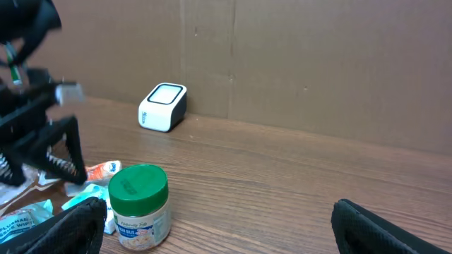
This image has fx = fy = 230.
The correct sideways move for the gripper to line up with the teal packet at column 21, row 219 is to the left.
If the teal packet were picked up and set down at the jar, it would have traveled across the image to the right.
